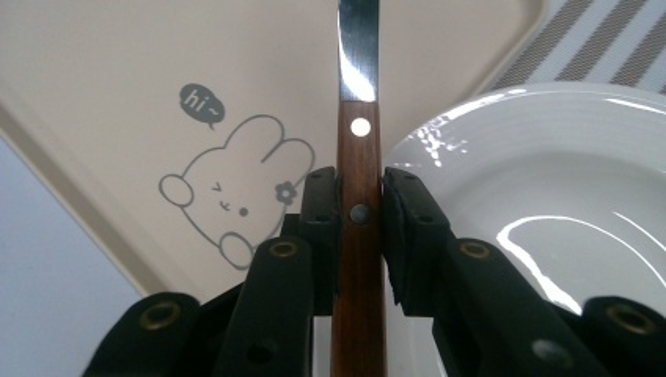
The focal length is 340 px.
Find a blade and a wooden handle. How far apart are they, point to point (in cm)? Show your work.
Blade: pixel (362, 87), depth ≈ 9.8 cm
Wooden handle: pixel (358, 338), depth ≈ 8.8 cm
Offset across the image ≈ 6.8 cm
Depth offset = 9.8 − 8.8 = 1.0 cm
Distance = √(offset across the image² + depth offset²) = √(6.8² + 1.0²) = 6.9 cm
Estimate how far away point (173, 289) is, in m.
0.167
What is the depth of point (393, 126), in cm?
18.0
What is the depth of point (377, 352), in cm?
8.8
